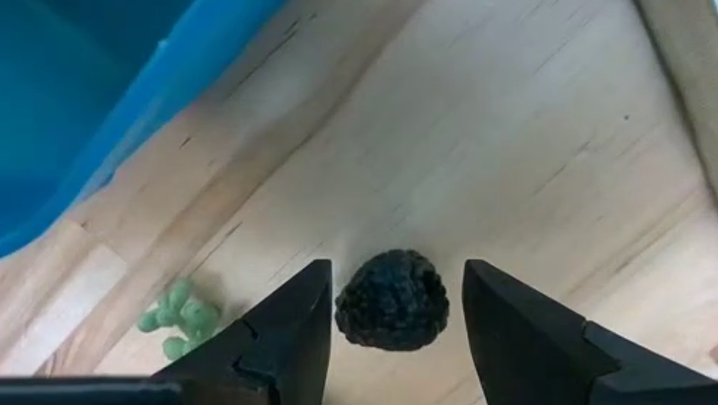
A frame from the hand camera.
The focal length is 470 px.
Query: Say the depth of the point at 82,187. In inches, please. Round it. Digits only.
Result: 2
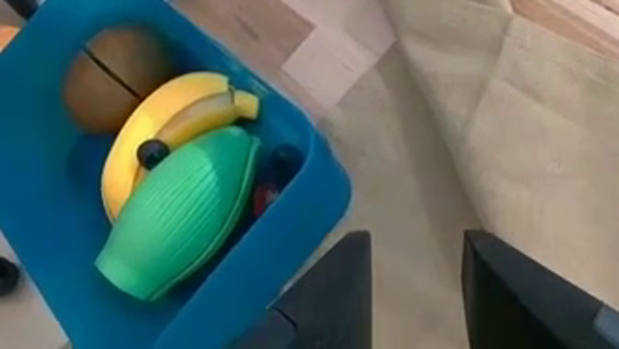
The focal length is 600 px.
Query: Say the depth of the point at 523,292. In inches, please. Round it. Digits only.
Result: 3
